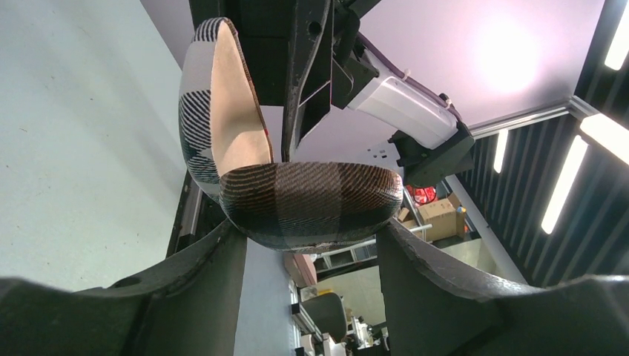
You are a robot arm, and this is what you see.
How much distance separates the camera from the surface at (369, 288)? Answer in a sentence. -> The range from the camera to the surface at (369, 288) is 153.5 inches.
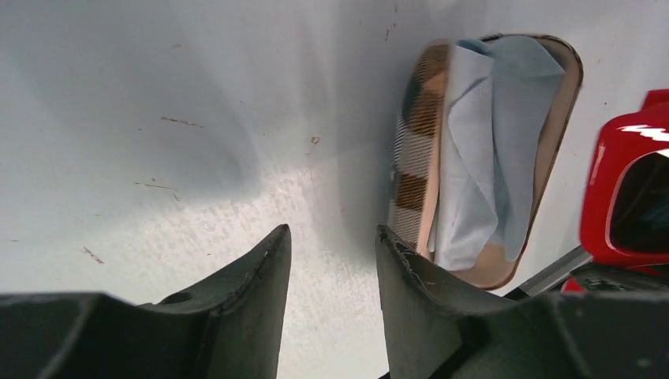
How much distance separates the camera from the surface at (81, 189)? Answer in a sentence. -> The range from the camera to the surface at (81, 189) is 4.9 inches.
